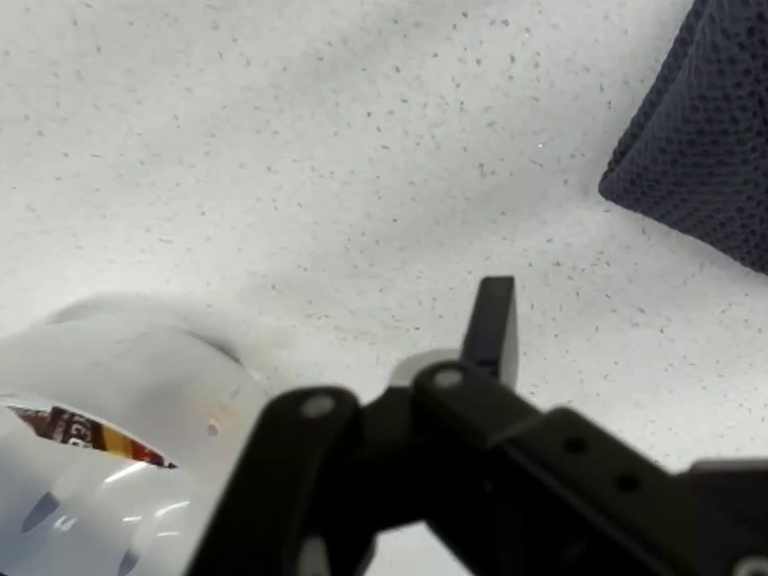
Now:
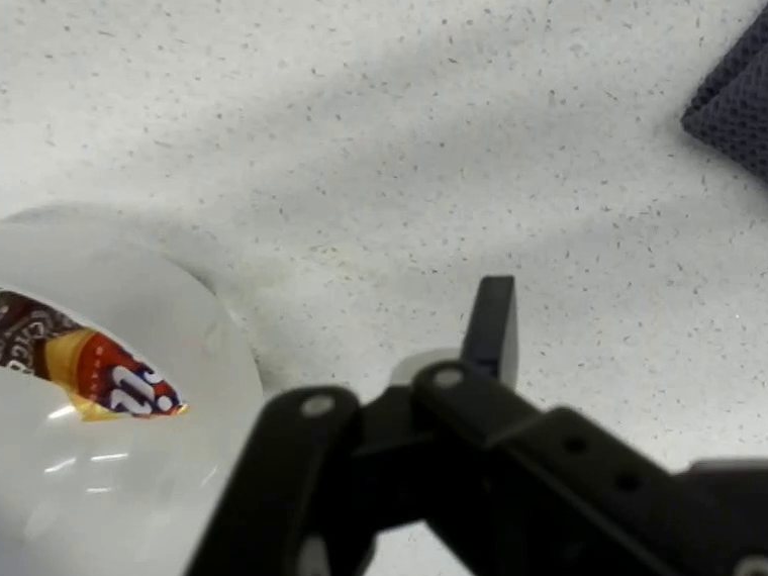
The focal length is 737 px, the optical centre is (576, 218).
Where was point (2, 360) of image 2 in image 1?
[64, 438]
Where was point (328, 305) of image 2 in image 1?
[334, 362]
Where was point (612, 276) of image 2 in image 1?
[579, 322]
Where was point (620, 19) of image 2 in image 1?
[527, 94]
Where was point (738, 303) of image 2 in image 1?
[705, 339]
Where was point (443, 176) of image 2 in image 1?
[403, 247]
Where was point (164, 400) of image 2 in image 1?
hidden
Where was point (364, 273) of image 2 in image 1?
[357, 334]
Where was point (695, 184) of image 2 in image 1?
[637, 235]
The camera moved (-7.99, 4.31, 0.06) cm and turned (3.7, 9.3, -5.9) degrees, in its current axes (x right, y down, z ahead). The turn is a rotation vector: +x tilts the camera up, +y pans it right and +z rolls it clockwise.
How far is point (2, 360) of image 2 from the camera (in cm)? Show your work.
Same point in image 1: (64, 438)
Lens distortion: small
Corrected for the turn = (64, 438) rotated by (-3.7, -9.3, 5.9) degrees = (-180, 458)
Shift in x = -180 - 2 = -182 px
Pixels from centre = -180 - 576 = -756 px
Depth = (focal length * move right - pixels from centre * move ahead) / shift = (737 * (-7.99) - (-756) * 0.06) / (-182) = (-5888.63 - (-45.36)) / (-182) = -5843.27 / (-182) = 32.1 cm
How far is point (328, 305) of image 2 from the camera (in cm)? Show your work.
Same point in image 1: (334, 362)
Lens distortion: small
Corrected for the turn = (334, 362) rotated by (-3.7, -9.3, 5.9) degrees = (170, 390)
Shift in x = 170 - 328 = -158 px
Pixels from centre = 170 - 576 = -406 px
Depth = (focal length * move right - pixels from centre * move ahead) / shift = (737 * (-7.99) - (-406) * 0.06) / (-158) = (-5888.63 - (-24.36)) / (-158) = -5864.27 / (-158) = 37.1 cm
